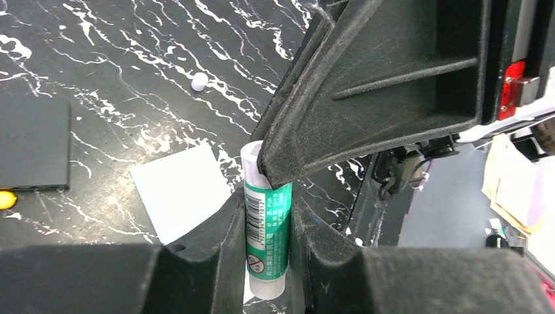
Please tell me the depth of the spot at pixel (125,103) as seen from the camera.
That's 0.371 m.
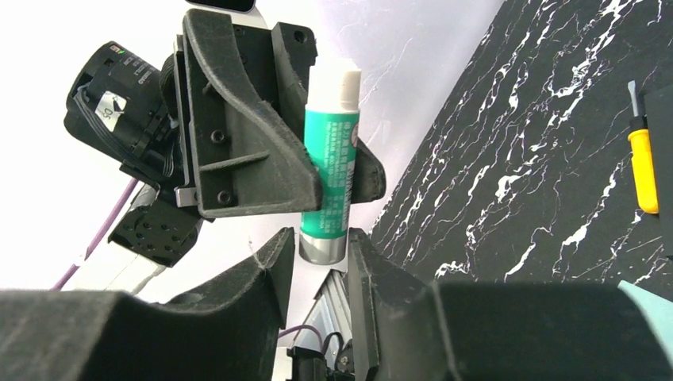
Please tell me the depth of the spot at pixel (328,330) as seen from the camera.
That's 0.739 m.
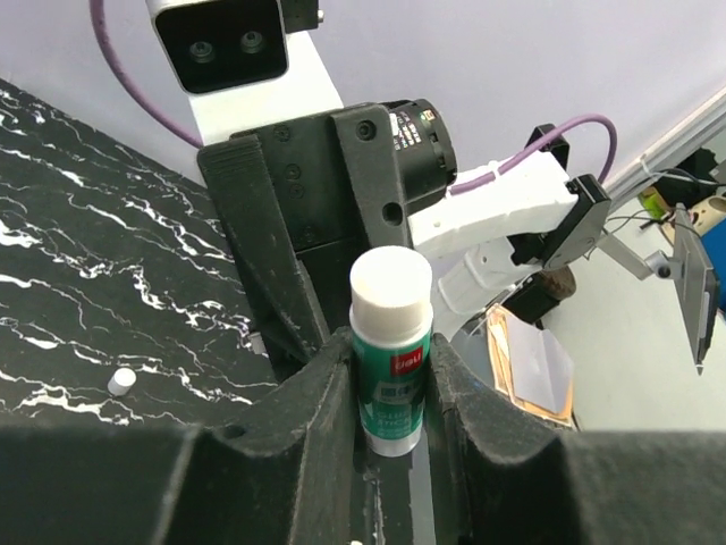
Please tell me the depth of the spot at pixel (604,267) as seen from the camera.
That's 2.533 m.
